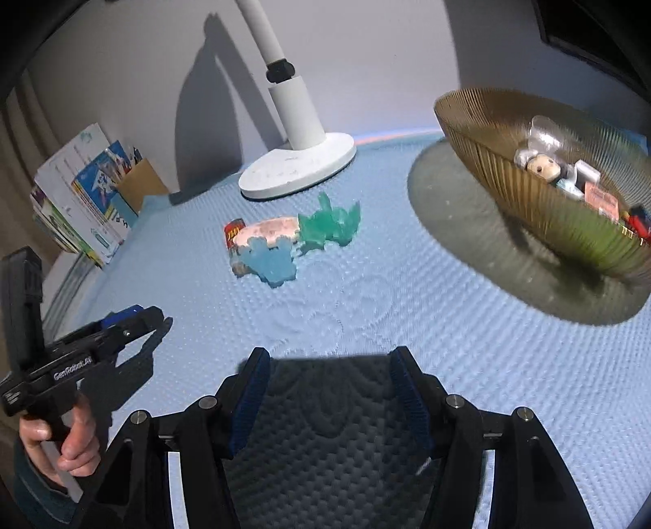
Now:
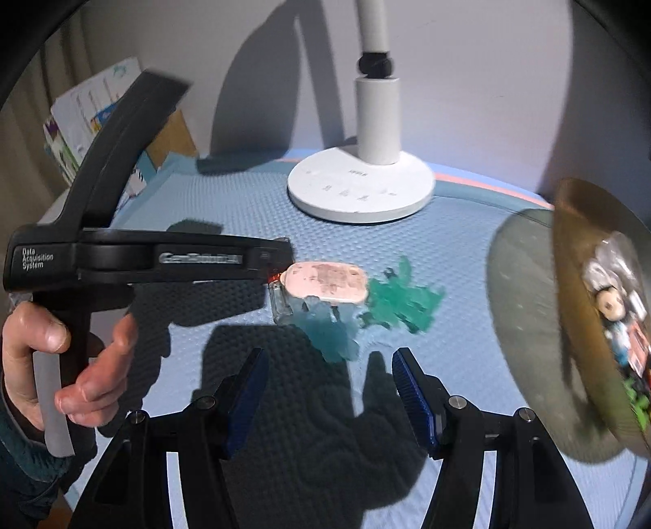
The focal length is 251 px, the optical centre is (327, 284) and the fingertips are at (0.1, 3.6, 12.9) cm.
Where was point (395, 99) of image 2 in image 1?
[303, 92]
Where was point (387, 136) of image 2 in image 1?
[307, 123]
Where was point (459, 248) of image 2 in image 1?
[381, 181]
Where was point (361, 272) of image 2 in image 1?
[294, 218]
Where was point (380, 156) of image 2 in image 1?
[306, 140]
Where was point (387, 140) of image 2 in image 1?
[308, 126]
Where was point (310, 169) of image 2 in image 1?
[255, 169]
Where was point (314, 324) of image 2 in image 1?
[258, 259]
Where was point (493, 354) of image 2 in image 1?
[427, 242]
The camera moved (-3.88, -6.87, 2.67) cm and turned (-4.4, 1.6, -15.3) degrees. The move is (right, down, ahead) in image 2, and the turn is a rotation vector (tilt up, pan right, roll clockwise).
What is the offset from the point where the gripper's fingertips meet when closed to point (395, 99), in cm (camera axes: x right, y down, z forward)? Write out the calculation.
Same point in image 1: (303, 92)
Lens distortion: too large to triangulate
Depth ≈ 19.6 cm
Right of the camera ≈ 6.9 cm
Down from the camera ≈ -18.7 cm
Offset = (right, down, depth) - fingertips = (6.9, -18.7, 19.6) - (0.1, 3.6, 12.9) = (6.8, -22.3, 6.7) cm
Between the fingers? no
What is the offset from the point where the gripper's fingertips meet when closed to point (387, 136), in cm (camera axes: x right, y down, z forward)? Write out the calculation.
Same point in image 1: (307, 123)
Lens distortion: too large to triangulate
Depth ≈ 22.8 cm
Right of the camera ≈ 6.5 cm
Down from the camera ≈ -15.7 cm
Offset = (right, down, depth) - fingertips = (6.5, -15.7, 22.8) - (0.1, 3.6, 12.9) = (6.4, -19.3, 9.9) cm
Between the fingers? no
